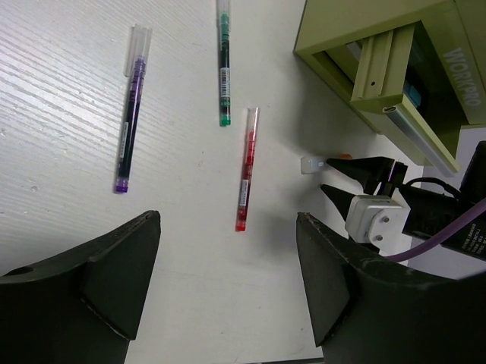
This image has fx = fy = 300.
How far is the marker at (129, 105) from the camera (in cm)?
25.5
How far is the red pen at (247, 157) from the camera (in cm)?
34.1
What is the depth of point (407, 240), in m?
0.699
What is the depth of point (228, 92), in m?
0.310
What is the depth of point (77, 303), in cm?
7.5
